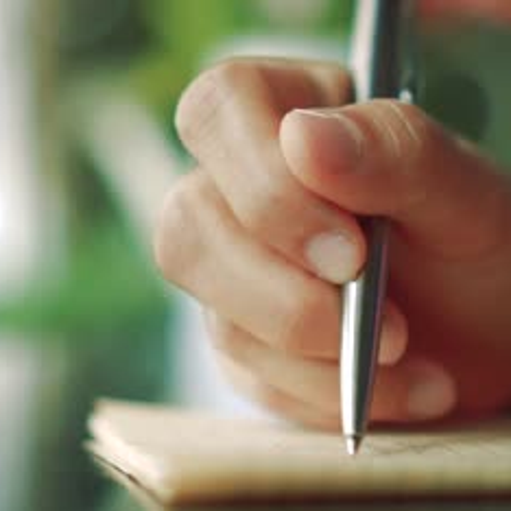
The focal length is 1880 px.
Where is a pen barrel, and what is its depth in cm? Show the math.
Pixel: (363, 330)
Edges: (350, 435), (376, 219)
Span in the image = √((376 − 350)² + (435 − 219)²) = 218 px
Actual span ≈ 4.8 cm
Distance = focal length × actual span / span in the image = 1880 × 4.8 / 218 = 41.4 cm
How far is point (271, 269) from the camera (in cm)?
43.0
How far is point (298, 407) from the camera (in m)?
0.457
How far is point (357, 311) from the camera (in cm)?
41.4
